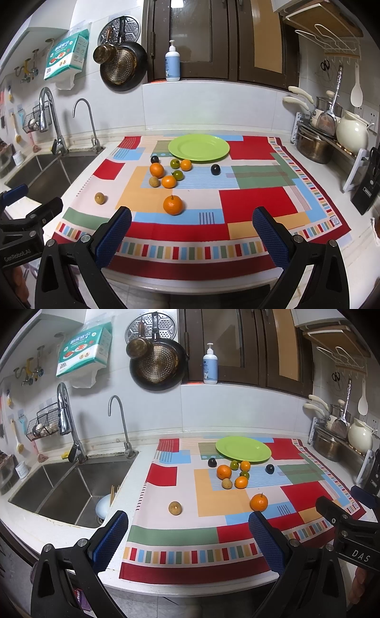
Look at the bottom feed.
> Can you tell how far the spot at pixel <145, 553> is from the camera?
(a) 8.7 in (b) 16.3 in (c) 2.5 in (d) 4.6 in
(a) 8.7 in
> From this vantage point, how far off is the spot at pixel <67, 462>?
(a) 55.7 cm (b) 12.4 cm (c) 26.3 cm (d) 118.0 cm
(a) 55.7 cm
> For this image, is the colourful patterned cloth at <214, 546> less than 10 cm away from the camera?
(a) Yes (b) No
(b) No
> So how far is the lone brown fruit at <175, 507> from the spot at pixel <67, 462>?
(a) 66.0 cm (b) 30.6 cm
(a) 66.0 cm
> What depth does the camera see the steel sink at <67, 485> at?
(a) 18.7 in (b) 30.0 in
(a) 18.7 in
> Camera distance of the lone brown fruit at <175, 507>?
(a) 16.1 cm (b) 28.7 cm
(b) 28.7 cm
